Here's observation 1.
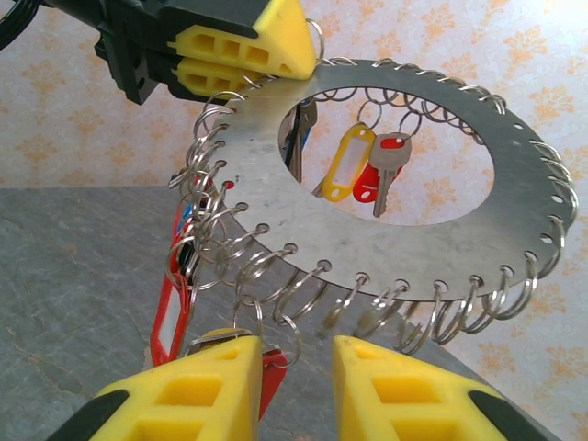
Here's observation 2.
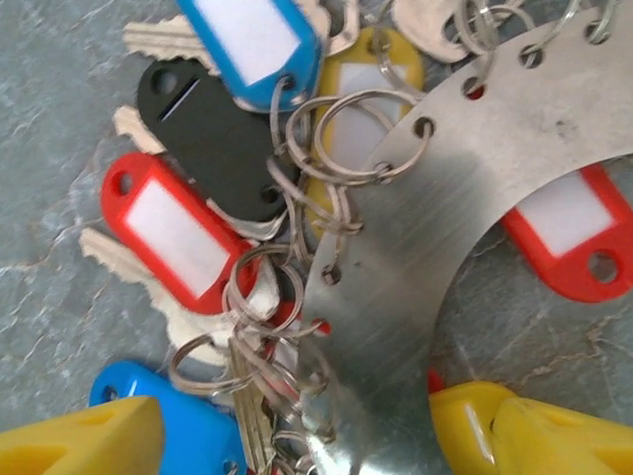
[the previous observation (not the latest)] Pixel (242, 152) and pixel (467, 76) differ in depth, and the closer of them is pixel (242, 152).
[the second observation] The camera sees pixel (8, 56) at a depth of 125 mm.
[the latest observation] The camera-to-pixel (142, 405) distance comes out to 85 mm.
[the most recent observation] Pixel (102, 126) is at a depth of 118 mm.
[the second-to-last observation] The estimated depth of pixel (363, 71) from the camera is 181 mm.
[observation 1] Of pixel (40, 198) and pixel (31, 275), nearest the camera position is pixel (31, 275).
